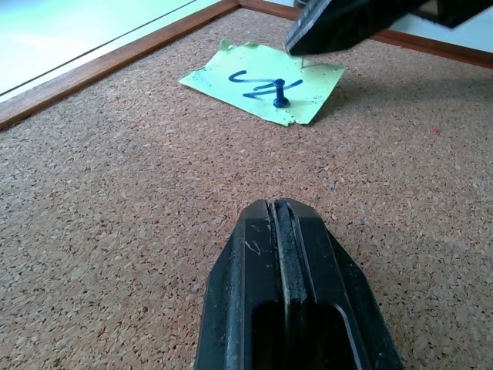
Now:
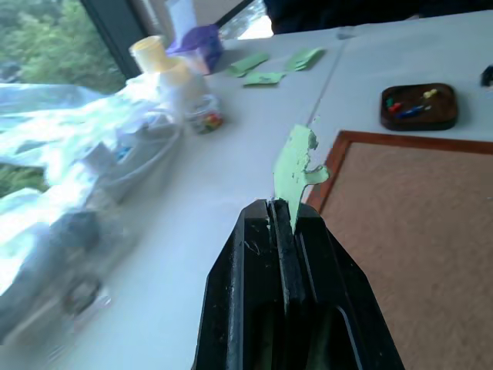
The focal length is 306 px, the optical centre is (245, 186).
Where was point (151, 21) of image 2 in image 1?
out of view
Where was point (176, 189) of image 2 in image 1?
out of view
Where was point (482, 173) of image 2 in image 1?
[391, 63]
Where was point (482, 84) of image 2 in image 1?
out of view
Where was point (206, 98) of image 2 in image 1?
out of view
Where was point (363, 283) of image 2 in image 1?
on the gripper
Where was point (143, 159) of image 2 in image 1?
out of view
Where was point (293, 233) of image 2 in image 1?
on the gripper
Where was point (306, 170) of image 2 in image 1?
moved
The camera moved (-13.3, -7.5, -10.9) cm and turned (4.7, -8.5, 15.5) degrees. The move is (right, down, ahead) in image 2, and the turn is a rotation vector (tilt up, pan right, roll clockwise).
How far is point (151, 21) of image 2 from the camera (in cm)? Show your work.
Same point in image 1: out of view, so can't triangulate
Estimated depth ≈ 87.5 cm
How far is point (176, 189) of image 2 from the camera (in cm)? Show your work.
Same point in image 1: out of view, so can't triangulate
Estimated depth ≈ 42.0 cm
